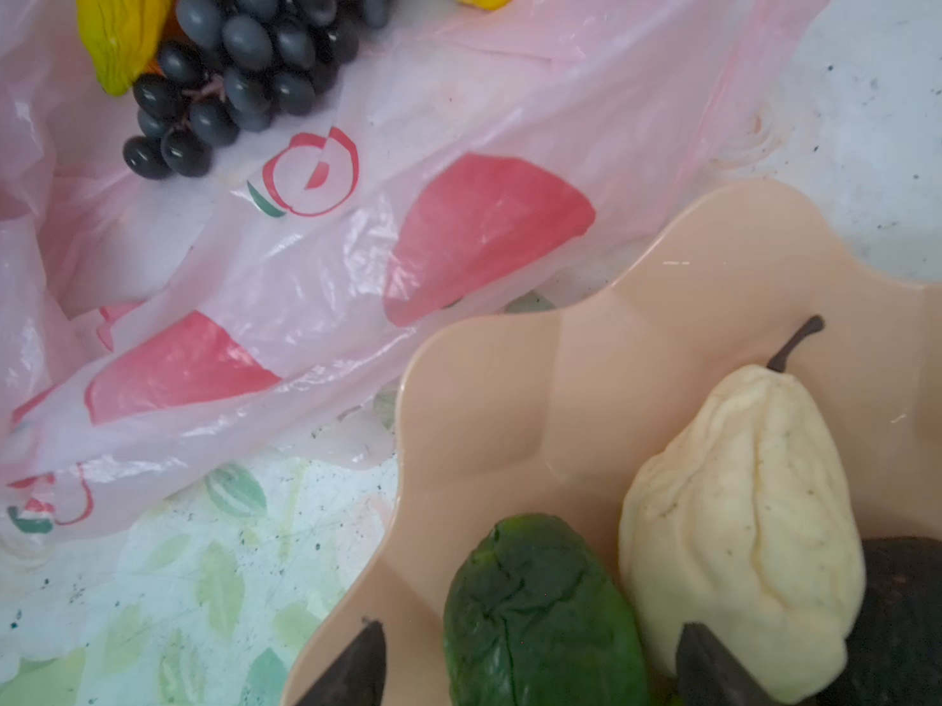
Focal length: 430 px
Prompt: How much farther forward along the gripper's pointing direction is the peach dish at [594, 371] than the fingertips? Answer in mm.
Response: 65

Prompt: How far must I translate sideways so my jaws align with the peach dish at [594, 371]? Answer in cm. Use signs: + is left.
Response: -1.8

